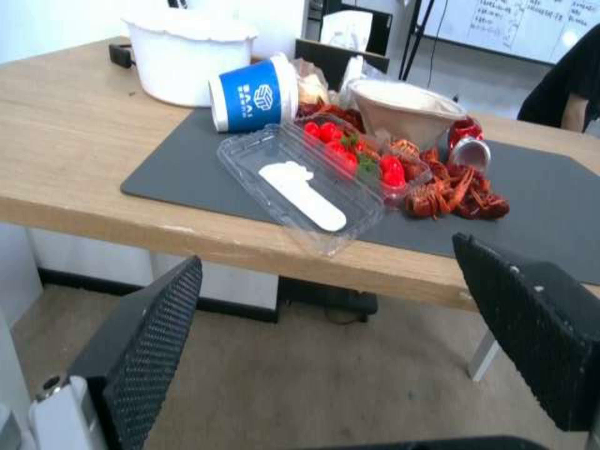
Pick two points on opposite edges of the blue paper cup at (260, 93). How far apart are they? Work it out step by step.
Physical span ≈ 12.4 cm
Opposite edges: (211, 108), (297, 83)
Span in the image = sqrt((297 - 211)^2 + (108 - 83)^2) = 90 px
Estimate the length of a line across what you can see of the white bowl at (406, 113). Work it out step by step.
Physical span ≈ 14.3 cm
Opposite edges: (355, 98), (449, 127)
Span in the image = sqrt((449 - 355)^2 + (127 - 98)^2) = 98 px
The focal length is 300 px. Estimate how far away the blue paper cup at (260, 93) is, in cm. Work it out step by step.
Distance from the camera = focal length * physical span / span in the image = 300 * 12.4 / 90 = 41.3 cm
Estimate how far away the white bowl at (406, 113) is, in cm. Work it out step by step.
Distance from the camera = focal length * physical span / span in the image = 300 * 14.3 / 98 = 43.8 cm
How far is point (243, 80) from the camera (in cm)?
41.5
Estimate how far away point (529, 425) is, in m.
1.062
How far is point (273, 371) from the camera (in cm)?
104.3
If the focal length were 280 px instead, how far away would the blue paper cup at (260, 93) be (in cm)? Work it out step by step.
Distance from the camera = focal length * physical span / span in the image = 280 * 12.4 / 90 = 38.6 cm
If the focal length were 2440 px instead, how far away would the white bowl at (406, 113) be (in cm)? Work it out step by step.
Distance from the camera = focal length * physical span / span in the image = 2440 * 14.3 / 98 = 356.0 cm
